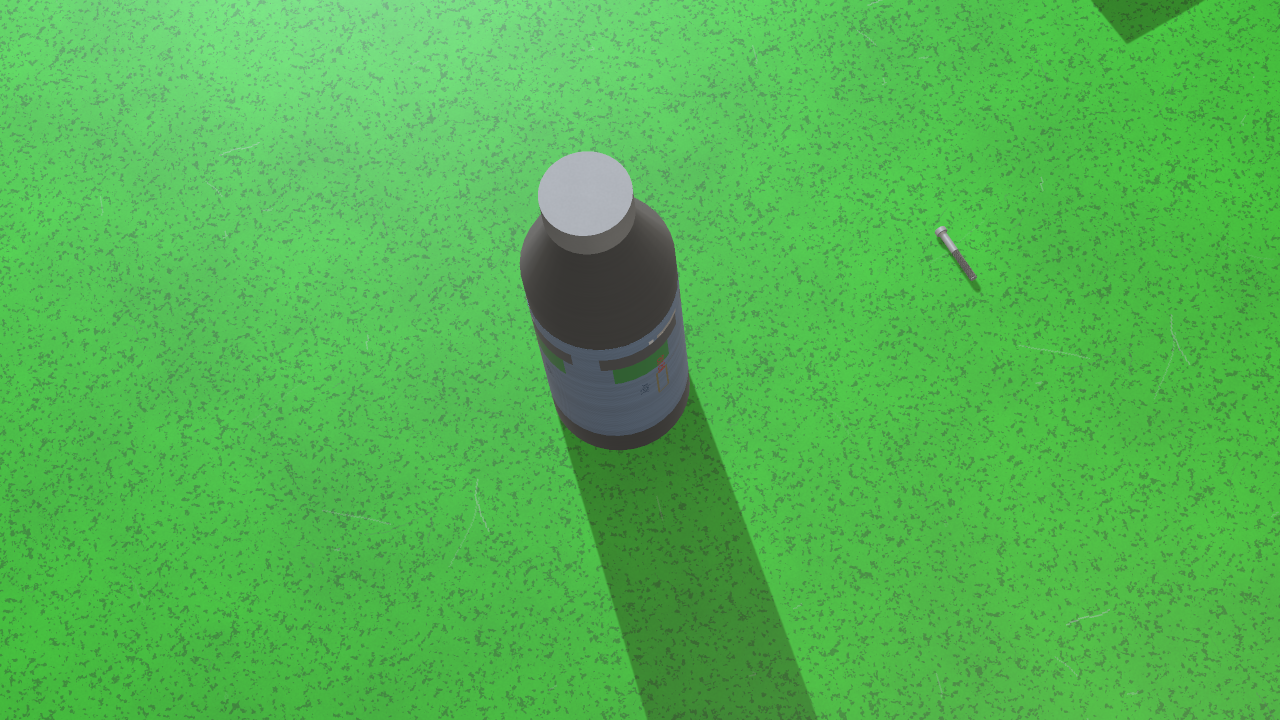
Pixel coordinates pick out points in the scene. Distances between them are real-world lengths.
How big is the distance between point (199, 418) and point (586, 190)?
22.4 cm

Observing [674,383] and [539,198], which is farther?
[674,383]

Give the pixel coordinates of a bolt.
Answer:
(955, 252)

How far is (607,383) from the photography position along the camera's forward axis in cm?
77.3

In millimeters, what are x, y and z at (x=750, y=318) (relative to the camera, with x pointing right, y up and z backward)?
(42, 16, -850)

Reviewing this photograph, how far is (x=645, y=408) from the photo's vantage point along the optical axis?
2.629 feet

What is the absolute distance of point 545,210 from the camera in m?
0.699

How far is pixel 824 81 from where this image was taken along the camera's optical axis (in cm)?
89.0

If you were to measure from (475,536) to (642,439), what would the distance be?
0.071 metres

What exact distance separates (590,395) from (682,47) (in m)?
0.183

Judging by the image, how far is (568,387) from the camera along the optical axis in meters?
0.789

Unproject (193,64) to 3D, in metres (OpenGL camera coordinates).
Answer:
(-0.183, 0.121, -0.912)

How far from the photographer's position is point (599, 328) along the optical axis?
73.2 cm

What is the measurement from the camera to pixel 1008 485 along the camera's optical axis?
2.680ft

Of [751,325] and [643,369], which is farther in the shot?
[751,325]

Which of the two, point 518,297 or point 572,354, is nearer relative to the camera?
point 572,354

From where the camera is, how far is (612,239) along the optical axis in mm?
702
